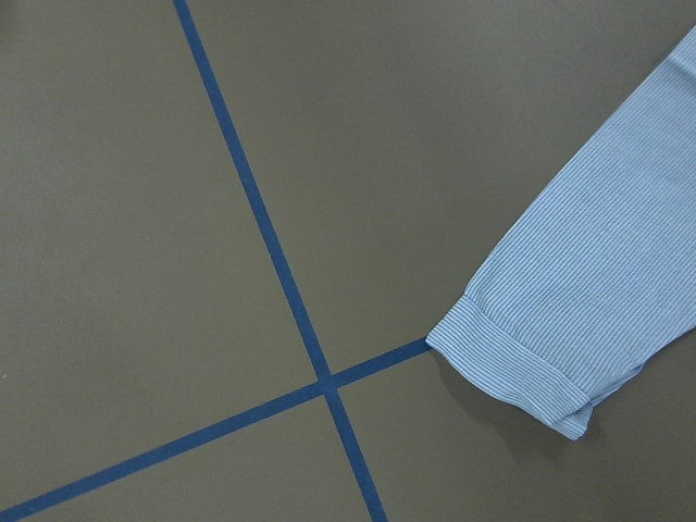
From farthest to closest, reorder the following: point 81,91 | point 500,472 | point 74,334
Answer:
1. point 81,91
2. point 74,334
3. point 500,472

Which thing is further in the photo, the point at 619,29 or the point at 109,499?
the point at 619,29

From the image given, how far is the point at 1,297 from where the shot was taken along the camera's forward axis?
1.248 ft

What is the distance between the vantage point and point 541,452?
343 millimetres

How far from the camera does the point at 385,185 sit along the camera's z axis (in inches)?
14.98

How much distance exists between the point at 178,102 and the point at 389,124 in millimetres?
168

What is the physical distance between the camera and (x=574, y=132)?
14.97 inches

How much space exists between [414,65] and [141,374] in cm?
31.1

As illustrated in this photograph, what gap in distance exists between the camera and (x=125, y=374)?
14.39 inches

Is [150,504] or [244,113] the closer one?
[150,504]

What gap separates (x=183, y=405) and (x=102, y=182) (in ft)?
0.598

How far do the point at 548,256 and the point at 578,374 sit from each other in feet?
0.276

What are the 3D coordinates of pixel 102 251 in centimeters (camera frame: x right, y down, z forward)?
(-18.6, -0.9, 38.2)

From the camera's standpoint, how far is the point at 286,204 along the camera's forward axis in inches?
15.03

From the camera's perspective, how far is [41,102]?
1.335 ft

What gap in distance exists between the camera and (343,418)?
353 millimetres

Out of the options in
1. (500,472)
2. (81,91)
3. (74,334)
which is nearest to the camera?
(500,472)

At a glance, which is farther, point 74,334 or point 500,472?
point 74,334

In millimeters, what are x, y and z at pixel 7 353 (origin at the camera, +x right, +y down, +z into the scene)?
(-252, 67, 372)

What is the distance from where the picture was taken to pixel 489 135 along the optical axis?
38.3 cm

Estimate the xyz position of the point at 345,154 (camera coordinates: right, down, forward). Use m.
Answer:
(-0.002, -0.083, 0.386)

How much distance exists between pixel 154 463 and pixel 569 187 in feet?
1.170
